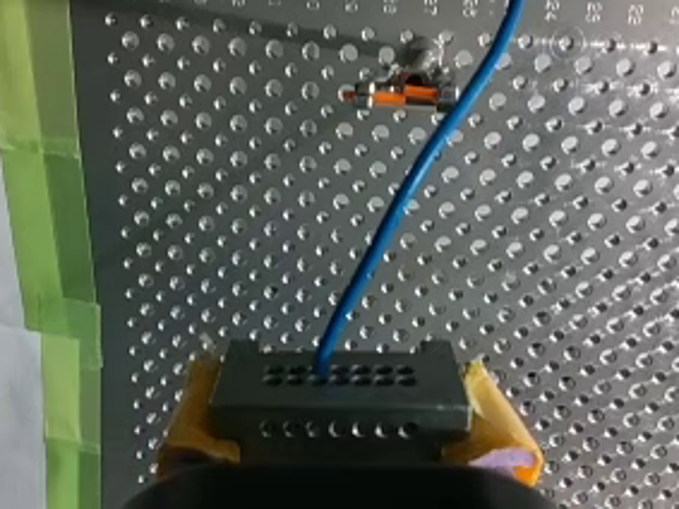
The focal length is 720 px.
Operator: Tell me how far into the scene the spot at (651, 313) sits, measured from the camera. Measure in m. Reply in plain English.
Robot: The distance between the lens and the spot at (651, 313) is 0.410 m.
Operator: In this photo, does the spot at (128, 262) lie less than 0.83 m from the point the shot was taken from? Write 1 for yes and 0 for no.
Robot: 1
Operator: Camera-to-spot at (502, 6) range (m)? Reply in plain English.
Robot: Looking through the camera, the spot at (502, 6) is about 0.368 m away.
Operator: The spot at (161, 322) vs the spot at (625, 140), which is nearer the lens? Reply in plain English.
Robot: Of the spot at (161, 322) and the spot at (625, 140), the one in front from the camera's view is the spot at (625, 140).
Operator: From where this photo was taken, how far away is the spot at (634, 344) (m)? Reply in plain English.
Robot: The camera is separated from the spot at (634, 344) by 0.419 m.
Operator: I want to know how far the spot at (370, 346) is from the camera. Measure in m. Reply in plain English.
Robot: The depth of the spot at (370, 346) is 0.440 m.
